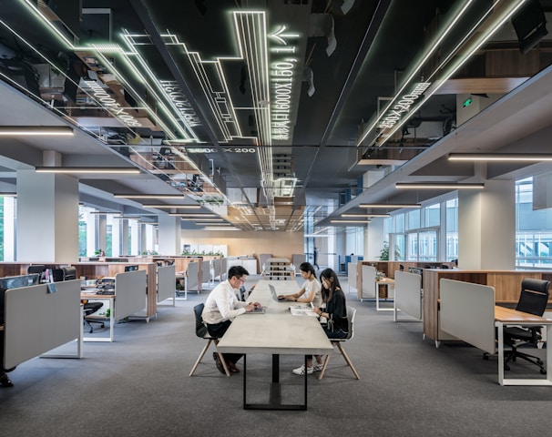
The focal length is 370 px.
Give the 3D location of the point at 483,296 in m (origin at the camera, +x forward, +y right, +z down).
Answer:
(4.57, 2.57, 0.96)

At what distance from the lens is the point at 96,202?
1443cm

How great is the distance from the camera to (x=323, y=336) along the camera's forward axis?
3.20m

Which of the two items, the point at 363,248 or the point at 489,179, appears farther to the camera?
the point at 363,248

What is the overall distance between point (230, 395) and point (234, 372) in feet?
2.32

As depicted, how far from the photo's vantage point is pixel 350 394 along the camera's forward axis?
12.8 feet

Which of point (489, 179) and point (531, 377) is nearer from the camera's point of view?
point (531, 377)

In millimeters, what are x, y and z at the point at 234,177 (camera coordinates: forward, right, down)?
(9172, -1030, -1030)

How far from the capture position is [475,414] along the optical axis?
346cm

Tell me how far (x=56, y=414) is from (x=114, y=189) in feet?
29.5

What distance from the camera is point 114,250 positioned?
851 inches

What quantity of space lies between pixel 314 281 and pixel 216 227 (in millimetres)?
18492

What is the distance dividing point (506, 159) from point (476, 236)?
2.58m

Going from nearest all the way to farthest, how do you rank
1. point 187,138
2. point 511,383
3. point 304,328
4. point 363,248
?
1. point 304,328
2. point 511,383
3. point 187,138
4. point 363,248

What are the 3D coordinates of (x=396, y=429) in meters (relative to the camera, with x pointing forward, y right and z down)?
(3.14, 1.03, 1.79)

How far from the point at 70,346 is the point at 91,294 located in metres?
0.89

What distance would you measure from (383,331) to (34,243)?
7.45 metres

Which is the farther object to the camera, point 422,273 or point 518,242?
point 518,242

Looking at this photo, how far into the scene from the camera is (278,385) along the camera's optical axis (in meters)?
3.81

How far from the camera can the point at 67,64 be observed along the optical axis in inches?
132

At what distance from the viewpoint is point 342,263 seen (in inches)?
933

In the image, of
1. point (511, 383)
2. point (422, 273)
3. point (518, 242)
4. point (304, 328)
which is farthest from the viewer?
point (518, 242)

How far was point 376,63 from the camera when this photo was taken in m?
4.18
